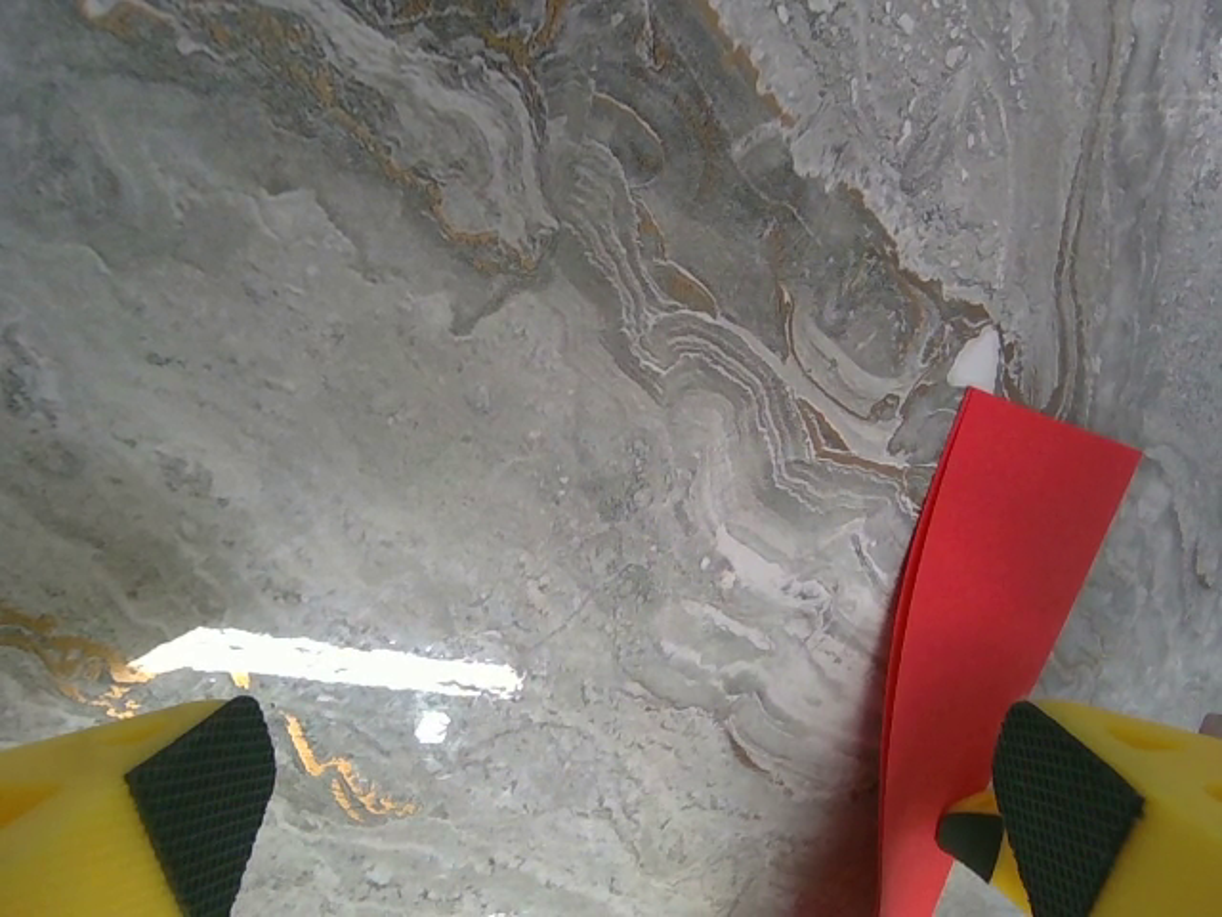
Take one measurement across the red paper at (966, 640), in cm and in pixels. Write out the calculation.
Real size ≈ 14.5 cm
Edge pixels: (880, 858), (1054, 421)
Apparent size = √((1054 − 880)² + (858 − 421)²) = 470 px
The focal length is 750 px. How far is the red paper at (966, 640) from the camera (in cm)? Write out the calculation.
Depth = focal length × real size ÷ apparent size = 750 × 14.5 ÷ 470 = 23.1 cm
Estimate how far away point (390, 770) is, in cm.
13.3
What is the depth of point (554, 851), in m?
0.160
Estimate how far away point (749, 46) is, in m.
0.126
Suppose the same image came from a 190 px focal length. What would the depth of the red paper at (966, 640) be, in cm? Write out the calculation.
Depth = focal length × real size ÷ apparent size = 190 × 14.5 ÷ 470 = 5.9 cm
